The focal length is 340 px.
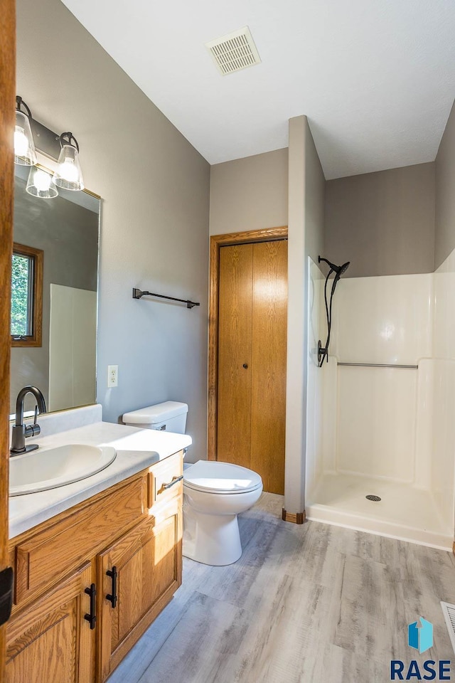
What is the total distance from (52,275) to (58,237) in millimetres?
170

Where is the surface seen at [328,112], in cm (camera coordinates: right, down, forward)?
(64, -146, 220)

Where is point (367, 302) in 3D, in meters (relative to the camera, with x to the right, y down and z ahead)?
(1.22, -0.34, 2.98)

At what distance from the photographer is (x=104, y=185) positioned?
173cm

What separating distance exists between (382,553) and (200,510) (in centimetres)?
108

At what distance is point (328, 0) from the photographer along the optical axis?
4.88 feet

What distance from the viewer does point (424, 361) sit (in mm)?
2768

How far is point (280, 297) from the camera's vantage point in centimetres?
271

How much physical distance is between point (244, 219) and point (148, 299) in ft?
3.79

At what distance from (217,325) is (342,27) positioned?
1.95 meters

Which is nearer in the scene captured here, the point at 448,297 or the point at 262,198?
the point at 448,297

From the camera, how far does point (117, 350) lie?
1824mm

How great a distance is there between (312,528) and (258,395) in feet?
3.25

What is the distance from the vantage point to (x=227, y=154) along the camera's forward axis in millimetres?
2707

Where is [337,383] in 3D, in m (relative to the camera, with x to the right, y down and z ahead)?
(0.99, 0.37, 3.09)

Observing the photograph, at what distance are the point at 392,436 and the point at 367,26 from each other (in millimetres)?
2694

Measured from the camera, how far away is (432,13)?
1.53 meters

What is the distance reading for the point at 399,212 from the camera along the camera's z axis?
2.85 meters

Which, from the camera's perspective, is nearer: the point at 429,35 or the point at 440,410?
the point at 429,35

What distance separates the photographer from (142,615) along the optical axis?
50.0 inches

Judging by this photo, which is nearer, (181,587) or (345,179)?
(181,587)

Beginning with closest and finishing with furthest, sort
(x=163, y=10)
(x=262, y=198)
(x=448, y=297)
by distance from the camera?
(x=163, y=10) < (x=448, y=297) < (x=262, y=198)

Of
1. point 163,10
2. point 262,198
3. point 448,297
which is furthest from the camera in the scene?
point 262,198
